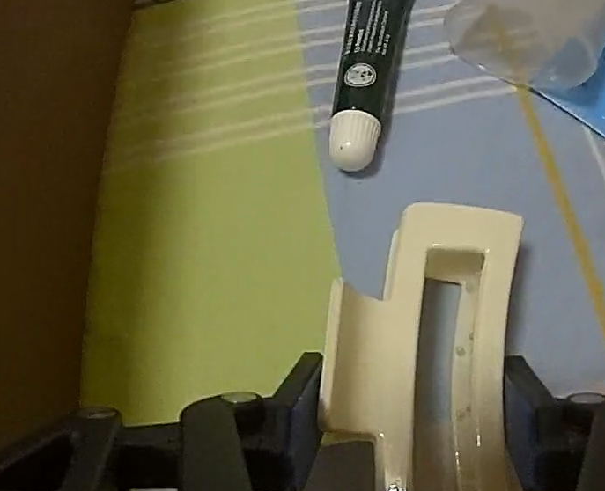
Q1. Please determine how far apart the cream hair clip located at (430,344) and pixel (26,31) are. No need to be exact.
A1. 137 mm

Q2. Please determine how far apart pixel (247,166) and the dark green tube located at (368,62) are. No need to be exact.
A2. 51 mm

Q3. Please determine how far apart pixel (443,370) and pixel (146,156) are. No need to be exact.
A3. 123 mm

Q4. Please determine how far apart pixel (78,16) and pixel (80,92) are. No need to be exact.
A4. 25 mm

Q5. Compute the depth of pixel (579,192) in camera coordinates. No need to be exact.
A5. 189 mm

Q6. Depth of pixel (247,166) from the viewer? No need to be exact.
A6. 211 mm

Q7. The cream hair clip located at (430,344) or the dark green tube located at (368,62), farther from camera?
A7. the dark green tube

